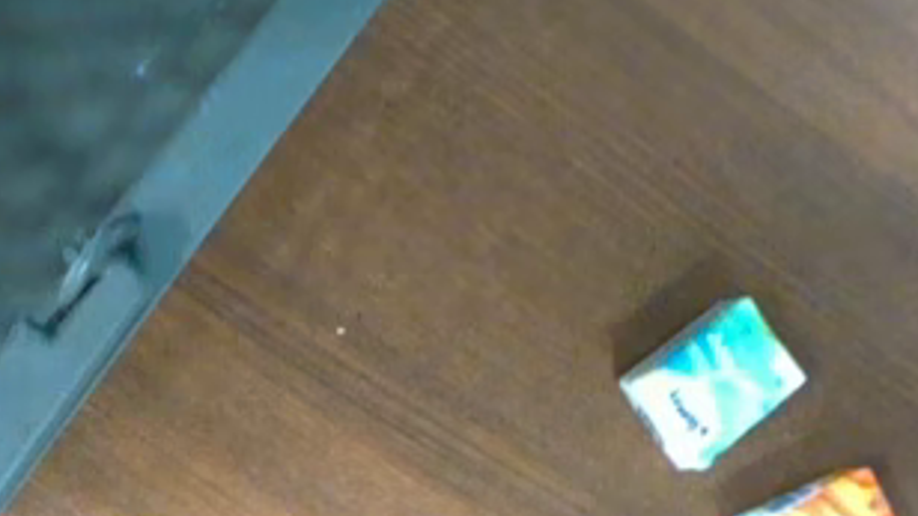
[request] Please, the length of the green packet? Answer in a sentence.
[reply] In real life, the green packet is about 7.7cm long.
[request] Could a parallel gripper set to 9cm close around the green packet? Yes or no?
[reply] yes
